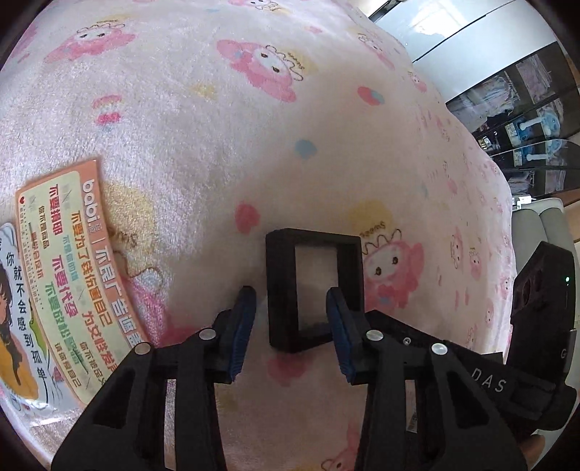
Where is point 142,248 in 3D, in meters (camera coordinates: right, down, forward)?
(-0.057, 0.005, 0.074)

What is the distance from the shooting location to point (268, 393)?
8.7 cm

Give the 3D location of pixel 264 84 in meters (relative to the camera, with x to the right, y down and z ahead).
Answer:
(-0.017, -0.106, 0.130)

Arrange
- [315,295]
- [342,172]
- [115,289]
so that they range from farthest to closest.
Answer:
[342,172], [315,295], [115,289]

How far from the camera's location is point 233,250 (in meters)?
0.096

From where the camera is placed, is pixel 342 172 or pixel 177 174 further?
pixel 342 172

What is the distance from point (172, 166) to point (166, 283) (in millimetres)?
51

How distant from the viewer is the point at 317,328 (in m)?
0.112

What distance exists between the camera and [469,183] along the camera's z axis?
0.467m

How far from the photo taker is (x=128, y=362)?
5.1cm

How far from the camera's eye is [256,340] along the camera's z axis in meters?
0.093

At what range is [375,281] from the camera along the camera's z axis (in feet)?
0.470

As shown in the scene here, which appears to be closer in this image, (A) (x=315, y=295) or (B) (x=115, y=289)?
(B) (x=115, y=289)

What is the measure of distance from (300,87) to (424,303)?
21.7cm

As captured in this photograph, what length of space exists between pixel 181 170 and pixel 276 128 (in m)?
0.066

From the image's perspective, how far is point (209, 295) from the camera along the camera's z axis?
3.37 inches

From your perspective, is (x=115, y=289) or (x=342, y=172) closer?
(x=115, y=289)

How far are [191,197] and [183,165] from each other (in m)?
0.017

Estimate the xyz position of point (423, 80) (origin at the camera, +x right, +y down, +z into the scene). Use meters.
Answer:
(0.436, -0.501, 0.482)

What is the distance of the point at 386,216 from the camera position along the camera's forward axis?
0.535ft

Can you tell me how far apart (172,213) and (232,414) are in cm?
9.4

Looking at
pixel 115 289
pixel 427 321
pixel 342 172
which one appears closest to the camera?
pixel 115 289
